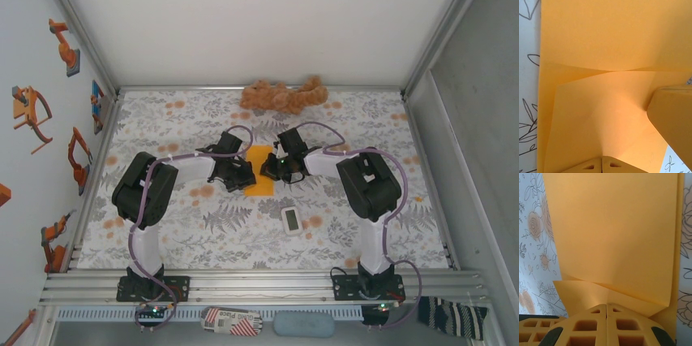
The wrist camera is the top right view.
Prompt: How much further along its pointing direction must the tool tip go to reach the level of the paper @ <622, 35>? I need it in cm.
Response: About 0.9 cm along the axis.

